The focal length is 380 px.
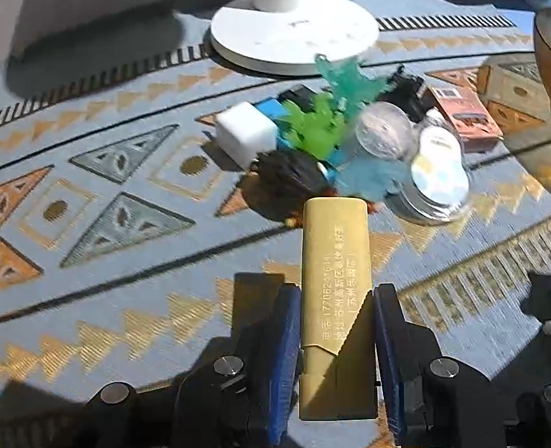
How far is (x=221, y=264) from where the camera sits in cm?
19.8

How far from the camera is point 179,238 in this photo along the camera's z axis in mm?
208

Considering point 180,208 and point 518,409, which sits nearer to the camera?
point 518,409

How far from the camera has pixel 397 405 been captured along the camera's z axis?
6.8cm

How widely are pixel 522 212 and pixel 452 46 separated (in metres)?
0.21

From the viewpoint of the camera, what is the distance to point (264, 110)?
0.811 ft

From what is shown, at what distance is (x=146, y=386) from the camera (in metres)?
0.16

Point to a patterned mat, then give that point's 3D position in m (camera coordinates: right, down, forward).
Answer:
(104, 218), at (-0.106, -0.002, 0.216)

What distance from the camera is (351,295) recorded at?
117 millimetres

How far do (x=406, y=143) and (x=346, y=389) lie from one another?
0.14m

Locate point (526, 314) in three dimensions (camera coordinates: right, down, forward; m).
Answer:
(0.136, 0.053, 0.172)

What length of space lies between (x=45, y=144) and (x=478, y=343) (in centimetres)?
32.3

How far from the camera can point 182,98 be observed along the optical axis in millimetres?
277

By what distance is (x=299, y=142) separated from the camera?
214mm

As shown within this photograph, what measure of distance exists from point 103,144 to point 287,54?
0.16m

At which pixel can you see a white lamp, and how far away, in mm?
(293, 33), 300 mm

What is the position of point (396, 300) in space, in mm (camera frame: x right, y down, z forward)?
(35, 23, 106)

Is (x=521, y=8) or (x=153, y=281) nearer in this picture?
(x=153, y=281)

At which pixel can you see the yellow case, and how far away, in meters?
(336, 310), 0.115 meters

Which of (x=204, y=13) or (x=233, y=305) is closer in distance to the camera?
(x=233, y=305)
